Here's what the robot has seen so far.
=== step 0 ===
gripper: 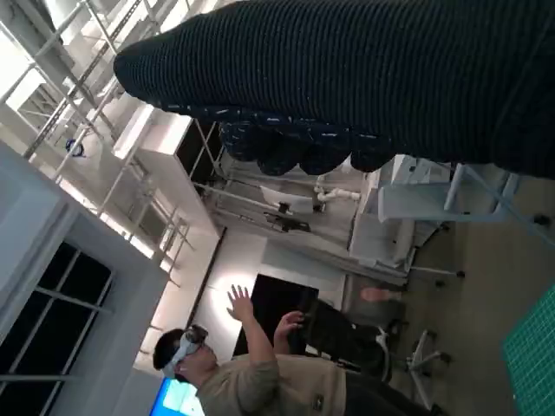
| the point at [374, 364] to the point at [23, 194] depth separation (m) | 0.55 |
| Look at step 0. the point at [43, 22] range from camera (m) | 2.20 |
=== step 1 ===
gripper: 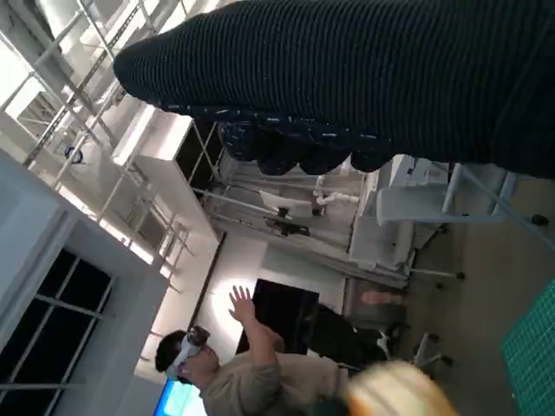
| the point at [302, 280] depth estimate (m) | 4.58 |
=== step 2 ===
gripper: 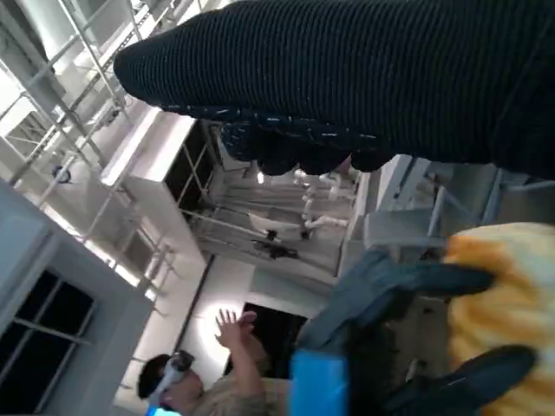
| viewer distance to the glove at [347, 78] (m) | 0.10 |
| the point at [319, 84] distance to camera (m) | 0.11 |
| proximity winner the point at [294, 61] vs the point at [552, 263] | point at [294, 61] |
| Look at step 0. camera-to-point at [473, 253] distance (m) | 2.48 |
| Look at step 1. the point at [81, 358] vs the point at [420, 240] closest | point at [81, 358] |
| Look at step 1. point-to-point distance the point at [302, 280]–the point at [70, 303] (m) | 2.68 |
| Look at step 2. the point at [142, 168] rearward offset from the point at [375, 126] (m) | 3.14 |
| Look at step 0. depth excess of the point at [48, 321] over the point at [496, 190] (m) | 1.42 |
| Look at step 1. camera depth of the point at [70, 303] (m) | 2.83 |
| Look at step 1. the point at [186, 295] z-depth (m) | 4.57 |
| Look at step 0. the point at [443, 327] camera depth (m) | 2.69 |
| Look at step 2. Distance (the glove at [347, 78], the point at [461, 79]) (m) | 0.03 |
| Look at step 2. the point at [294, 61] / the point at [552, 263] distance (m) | 0.15 |
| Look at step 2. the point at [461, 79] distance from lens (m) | 0.09 |
